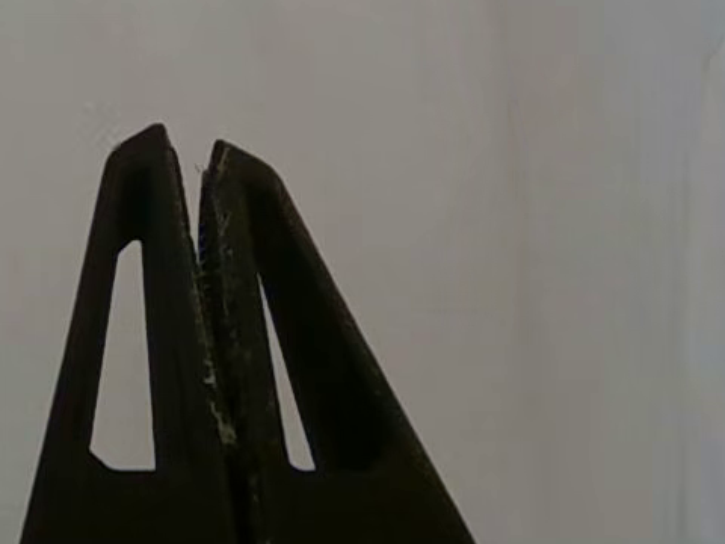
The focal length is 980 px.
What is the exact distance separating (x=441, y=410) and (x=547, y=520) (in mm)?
55

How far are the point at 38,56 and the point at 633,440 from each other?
0.305 m

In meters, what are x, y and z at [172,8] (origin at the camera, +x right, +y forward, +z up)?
(-0.093, 0.470, 0.130)

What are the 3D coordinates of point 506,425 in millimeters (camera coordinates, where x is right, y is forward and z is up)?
(53, 417, -60)

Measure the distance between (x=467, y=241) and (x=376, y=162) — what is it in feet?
0.177

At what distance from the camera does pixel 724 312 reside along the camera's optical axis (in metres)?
0.453

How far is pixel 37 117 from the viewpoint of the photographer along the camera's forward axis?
429 millimetres

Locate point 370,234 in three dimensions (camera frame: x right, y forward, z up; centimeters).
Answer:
(0.1, 44.4, 1.7)

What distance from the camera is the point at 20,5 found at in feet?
1.432

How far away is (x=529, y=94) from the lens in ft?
1.633

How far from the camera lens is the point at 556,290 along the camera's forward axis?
0.447m

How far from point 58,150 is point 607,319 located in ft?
0.809

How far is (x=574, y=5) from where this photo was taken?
53.1 centimetres

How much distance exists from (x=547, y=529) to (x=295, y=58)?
238 mm

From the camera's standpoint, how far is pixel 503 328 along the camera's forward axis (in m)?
0.435

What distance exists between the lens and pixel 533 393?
42.5cm

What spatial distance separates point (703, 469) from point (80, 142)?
286 mm

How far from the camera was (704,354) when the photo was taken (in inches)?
17.47
